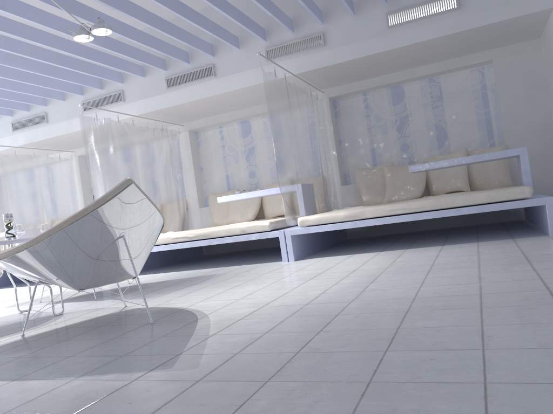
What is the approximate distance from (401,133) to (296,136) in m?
1.76

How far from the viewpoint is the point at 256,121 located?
6.96m

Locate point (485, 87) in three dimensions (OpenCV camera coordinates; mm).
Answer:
(2517, -1449, 5776)

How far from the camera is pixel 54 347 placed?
219 centimetres

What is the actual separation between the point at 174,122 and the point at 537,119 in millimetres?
4755

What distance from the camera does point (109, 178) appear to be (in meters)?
5.60

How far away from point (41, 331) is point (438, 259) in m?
2.50

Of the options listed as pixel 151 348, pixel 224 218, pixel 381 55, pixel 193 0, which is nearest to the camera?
pixel 151 348

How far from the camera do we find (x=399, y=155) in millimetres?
6199

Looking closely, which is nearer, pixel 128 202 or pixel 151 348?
pixel 151 348

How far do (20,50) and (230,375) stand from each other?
188 inches

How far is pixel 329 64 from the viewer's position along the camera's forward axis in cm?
528

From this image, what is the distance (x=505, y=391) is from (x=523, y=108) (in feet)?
17.0

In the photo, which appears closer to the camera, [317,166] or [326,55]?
[326,55]

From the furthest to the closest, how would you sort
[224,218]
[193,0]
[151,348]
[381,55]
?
[224,218]
[193,0]
[381,55]
[151,348]

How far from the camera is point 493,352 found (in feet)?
4.37

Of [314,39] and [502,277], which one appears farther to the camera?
[314,39]

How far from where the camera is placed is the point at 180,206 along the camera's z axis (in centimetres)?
678

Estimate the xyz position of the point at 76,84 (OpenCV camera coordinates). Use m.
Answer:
(-2.72, -1.68, 6.54)

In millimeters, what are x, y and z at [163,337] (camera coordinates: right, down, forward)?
(-489, 568, 2078)

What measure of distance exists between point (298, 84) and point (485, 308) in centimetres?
453

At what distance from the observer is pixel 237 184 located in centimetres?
711

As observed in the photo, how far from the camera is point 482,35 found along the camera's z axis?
4.98m
